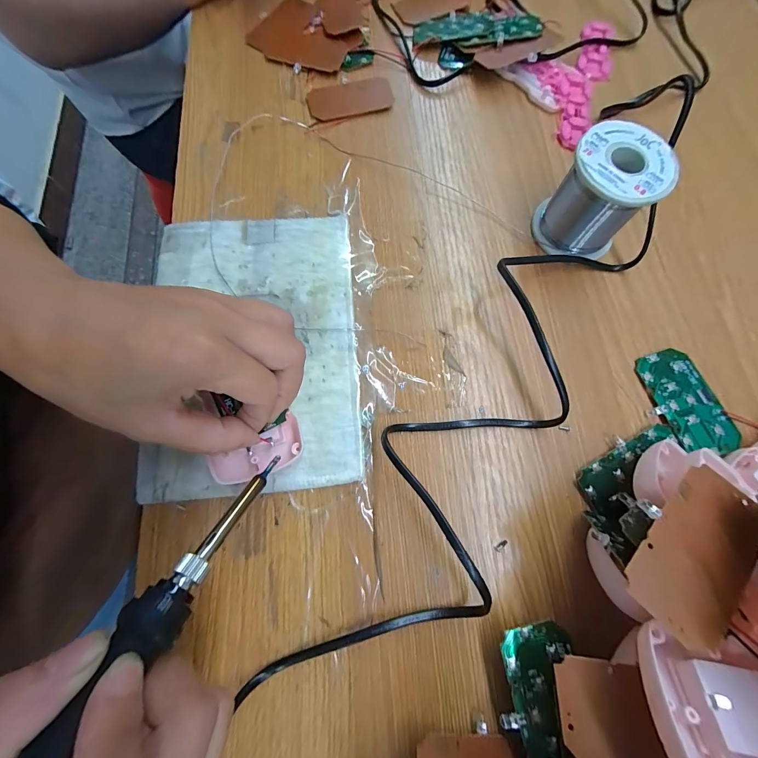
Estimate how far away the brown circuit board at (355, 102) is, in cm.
30.5
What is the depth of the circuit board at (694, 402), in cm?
22.9
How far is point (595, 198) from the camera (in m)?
0.211
